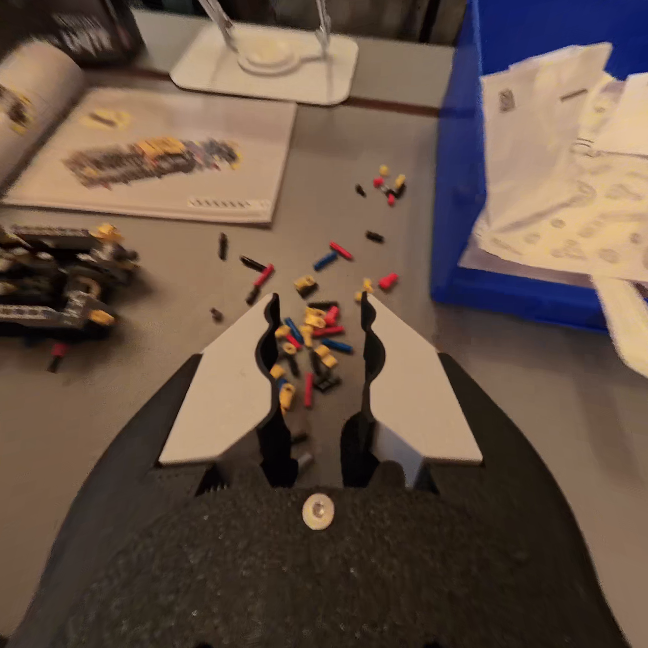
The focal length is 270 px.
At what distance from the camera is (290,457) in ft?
0.571

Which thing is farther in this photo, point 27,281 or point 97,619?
point 27,281

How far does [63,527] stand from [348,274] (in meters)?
0.211

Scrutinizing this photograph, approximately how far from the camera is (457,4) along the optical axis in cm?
198.8

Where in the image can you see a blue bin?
[462, 175]

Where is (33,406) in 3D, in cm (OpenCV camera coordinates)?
(-19.6, 5.6, 18.4)

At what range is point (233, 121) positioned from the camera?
1.026ft

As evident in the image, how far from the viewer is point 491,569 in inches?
1.69

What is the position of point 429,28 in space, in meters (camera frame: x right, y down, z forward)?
(0.524, -1.466, 1.347)

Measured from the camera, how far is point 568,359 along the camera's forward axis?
205 mm

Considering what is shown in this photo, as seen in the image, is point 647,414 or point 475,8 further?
point 475,8

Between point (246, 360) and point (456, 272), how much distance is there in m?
0.147

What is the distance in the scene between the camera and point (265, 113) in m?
0.319

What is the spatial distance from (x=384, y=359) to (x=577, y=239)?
0.620 ft

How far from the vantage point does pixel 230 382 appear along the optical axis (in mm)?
82

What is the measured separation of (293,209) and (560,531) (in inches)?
10.60

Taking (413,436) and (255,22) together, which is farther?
(255,22)

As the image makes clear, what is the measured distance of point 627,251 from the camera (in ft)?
0.582
